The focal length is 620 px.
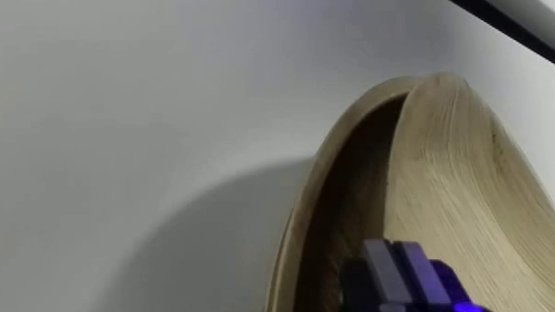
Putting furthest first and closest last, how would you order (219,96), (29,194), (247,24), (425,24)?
(425,24) > (247,24) > (219,96) > (29,194)

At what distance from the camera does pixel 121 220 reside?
223 mm

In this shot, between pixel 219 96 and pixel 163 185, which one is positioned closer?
pixel 163 185

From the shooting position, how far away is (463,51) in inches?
16.37

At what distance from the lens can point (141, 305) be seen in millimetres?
214

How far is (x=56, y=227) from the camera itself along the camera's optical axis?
0.680 feet

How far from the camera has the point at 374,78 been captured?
346 millimetres

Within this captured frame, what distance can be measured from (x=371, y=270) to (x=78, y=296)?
10.7 centimetres

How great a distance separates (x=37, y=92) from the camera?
0.733 ft

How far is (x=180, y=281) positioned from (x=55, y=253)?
0.152 ft

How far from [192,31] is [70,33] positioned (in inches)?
2.24

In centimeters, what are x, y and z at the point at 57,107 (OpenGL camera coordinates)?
(-7.9, 1.7, -22.5)

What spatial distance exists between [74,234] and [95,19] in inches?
3.55

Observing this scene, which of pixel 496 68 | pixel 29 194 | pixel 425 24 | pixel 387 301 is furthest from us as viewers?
pixel 496 68

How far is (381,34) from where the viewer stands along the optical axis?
0.366 metres

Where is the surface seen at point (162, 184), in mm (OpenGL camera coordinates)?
(-44, -11, -239)

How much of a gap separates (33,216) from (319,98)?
156 millimetres

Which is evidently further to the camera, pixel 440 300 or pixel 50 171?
pixel 50 171

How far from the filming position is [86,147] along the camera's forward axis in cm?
22.6

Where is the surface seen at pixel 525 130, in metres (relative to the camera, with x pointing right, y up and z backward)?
(0.167, 0.017, -0.425)

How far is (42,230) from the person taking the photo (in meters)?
0.204

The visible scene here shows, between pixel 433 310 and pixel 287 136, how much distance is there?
0.169 meters
